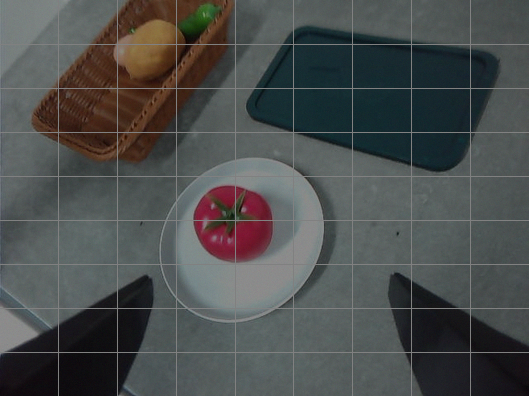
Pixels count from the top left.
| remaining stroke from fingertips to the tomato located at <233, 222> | 22.0 centimeters |
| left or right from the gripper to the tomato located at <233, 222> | Left |
